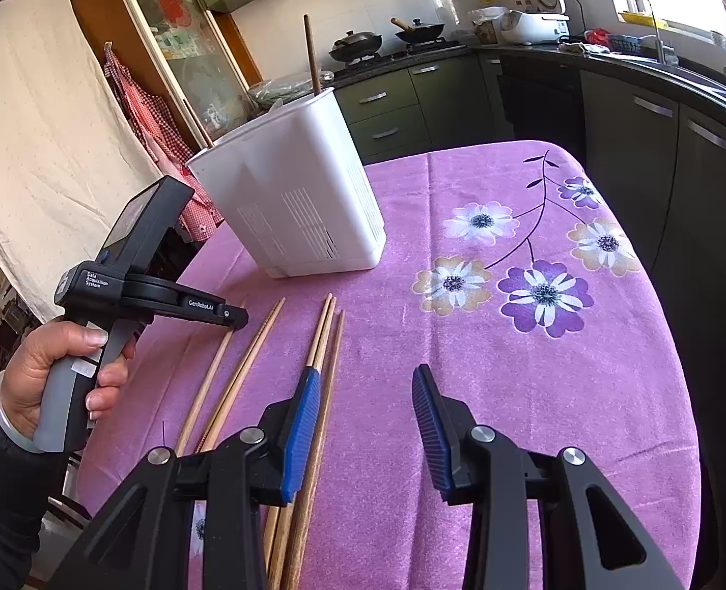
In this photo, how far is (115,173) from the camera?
887mm

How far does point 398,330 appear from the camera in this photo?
228mm

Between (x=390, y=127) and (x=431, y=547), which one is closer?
(x=431, y=547)

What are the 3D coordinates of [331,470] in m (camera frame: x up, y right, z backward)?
(-0.106, -0.019, -0.169)

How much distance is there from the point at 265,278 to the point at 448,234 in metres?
0.204

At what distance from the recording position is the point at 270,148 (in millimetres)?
207

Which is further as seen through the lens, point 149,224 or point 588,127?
point 588,127

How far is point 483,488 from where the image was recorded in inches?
2.45

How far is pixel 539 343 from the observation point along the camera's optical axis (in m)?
0.177

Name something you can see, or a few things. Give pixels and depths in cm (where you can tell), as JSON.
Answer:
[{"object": "holder", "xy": [294, 204], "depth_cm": 24.6}, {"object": "dark utensil handle", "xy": [311, 53]}]

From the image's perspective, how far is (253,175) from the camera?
0.751ft

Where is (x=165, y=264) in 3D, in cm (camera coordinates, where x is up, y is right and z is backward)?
(21.8, -136.7, -186.2)

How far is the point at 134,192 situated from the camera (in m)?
0.982

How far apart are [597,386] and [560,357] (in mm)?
32

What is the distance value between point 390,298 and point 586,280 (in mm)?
159

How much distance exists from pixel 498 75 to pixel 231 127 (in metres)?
1.291

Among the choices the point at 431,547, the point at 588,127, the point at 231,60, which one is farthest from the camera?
the point at 231,60

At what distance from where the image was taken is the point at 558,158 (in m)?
0.316
